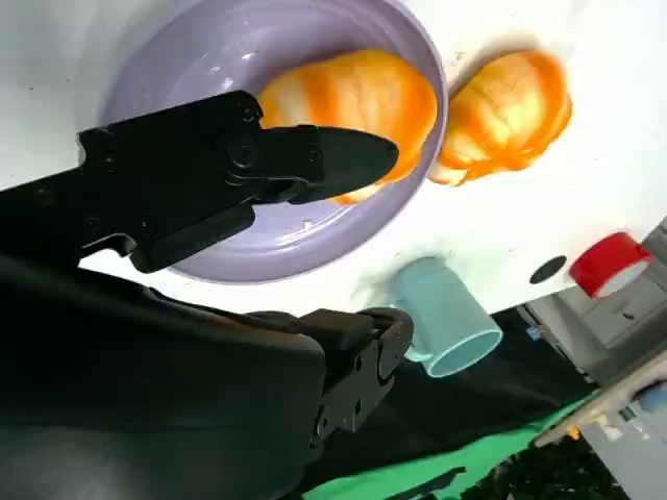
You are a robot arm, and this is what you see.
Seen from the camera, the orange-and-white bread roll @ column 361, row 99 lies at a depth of 8.0 inches.
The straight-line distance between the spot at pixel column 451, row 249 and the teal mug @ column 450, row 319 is 3.2 inches.
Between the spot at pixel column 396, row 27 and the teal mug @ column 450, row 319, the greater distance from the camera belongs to the teal mug @ column 450, row 319.
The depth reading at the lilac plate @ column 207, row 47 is 7.3 inches.
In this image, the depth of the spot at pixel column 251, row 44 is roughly 7.6 inches.
